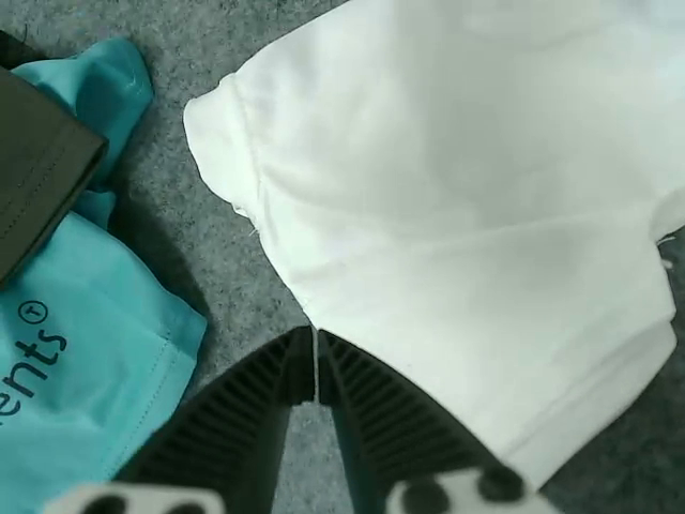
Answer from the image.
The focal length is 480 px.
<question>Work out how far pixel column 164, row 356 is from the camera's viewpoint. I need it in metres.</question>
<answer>roughly 0.212 m</answer>
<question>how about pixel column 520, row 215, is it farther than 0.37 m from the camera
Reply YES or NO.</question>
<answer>NO</answer>
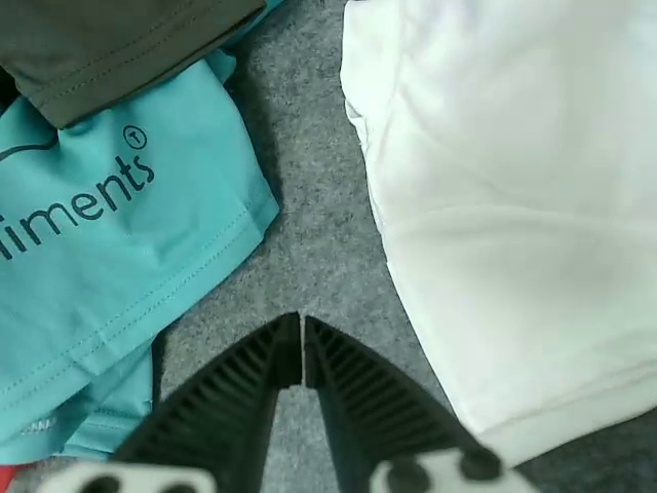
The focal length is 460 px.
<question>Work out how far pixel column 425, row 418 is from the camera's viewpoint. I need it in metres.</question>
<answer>roughly 0.090 m</answer>
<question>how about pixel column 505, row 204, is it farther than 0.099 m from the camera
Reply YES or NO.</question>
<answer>YES</answer>
